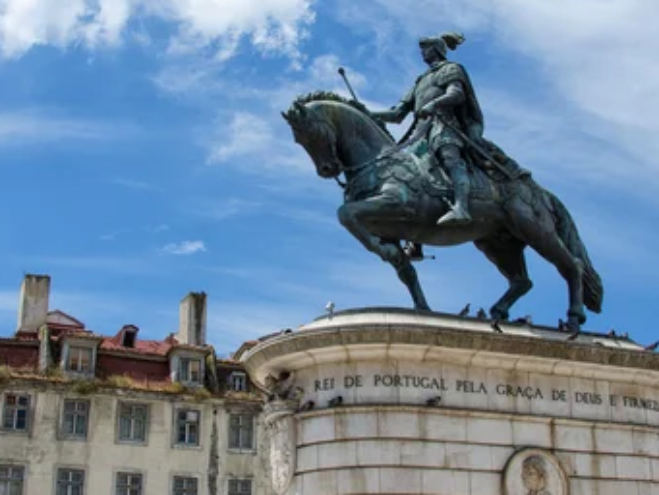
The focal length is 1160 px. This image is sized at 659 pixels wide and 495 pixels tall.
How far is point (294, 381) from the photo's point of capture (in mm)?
16494

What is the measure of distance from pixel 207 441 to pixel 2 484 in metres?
7.53

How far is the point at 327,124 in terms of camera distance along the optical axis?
17.8 metres

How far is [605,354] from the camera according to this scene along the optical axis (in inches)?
670

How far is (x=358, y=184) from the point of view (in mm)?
17633

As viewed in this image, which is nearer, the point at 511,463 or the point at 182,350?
the point at 511,463

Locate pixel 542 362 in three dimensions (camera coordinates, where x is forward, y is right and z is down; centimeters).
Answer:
(1670, 304, 164)

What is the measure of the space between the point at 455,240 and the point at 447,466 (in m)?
3.78

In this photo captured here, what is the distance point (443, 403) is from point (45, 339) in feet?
97.8

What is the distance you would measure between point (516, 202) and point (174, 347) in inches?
1117

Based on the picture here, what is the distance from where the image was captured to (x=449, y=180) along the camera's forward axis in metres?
17.7

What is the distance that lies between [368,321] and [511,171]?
3.95m

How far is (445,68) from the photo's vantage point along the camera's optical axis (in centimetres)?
1864

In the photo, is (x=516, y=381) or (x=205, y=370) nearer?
(x=516, y=381)

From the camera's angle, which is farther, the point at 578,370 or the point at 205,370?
the point at 205,370

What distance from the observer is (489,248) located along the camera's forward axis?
19210mm

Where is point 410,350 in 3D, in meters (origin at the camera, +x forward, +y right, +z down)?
(15.92, 1.11, 1.41)

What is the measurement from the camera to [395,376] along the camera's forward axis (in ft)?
52.3

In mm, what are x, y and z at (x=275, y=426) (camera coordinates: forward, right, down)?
(16660, -770, 2543)

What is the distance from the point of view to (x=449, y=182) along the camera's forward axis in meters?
17.7

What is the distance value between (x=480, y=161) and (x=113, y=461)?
27643mm
